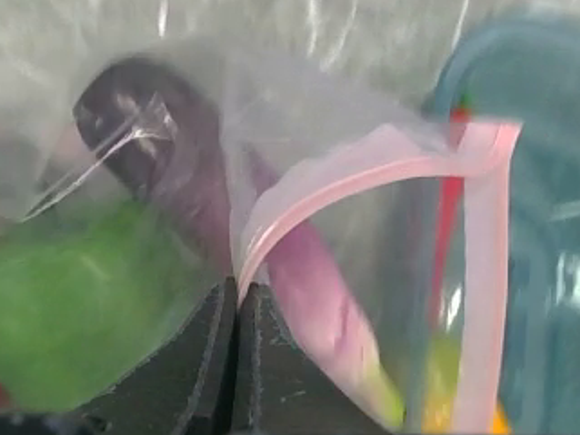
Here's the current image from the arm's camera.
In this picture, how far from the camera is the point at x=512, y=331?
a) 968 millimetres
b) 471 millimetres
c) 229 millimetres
b
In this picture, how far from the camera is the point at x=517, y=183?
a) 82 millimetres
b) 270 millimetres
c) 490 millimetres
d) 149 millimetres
c
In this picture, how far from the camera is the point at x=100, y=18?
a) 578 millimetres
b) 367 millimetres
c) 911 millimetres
b
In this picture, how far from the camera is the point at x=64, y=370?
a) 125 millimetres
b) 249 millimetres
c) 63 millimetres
b
